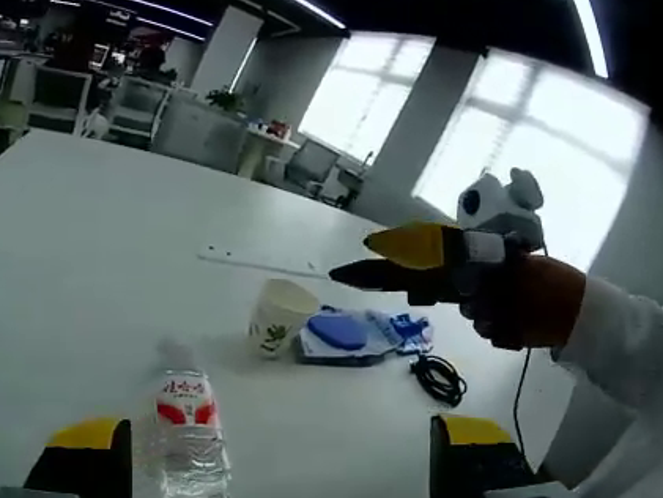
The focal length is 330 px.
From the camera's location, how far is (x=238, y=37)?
4865 millimetres

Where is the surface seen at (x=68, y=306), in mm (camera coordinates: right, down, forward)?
(-281, 58, 271)

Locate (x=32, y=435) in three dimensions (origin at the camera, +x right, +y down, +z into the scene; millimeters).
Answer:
(-219, 138, 140)

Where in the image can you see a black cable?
(440, 375)

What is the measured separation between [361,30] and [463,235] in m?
4.838

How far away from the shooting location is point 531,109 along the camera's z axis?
2.298m

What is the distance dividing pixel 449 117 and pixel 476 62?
0.688 meters

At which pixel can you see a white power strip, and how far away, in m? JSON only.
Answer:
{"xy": [262, 260], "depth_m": 0.619}

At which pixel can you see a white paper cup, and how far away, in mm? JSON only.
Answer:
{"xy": [279, 317], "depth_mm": 356}

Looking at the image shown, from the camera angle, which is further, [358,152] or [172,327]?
[358,152]

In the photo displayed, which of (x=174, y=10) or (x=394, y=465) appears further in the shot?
(x=174, y=10)

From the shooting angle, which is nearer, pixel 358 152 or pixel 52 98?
pixel 52 98

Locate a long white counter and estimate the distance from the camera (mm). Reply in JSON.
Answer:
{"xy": [66, 263], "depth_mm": 323}

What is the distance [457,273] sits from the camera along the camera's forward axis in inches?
8.71

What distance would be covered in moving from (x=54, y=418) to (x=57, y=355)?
7.1cm

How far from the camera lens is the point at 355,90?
3963 millimetres

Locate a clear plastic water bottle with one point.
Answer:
(189, 443)

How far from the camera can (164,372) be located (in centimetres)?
23.4

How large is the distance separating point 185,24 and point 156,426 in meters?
6.645

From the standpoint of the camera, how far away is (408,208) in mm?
3081

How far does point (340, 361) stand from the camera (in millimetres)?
455

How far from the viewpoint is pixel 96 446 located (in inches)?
2.57
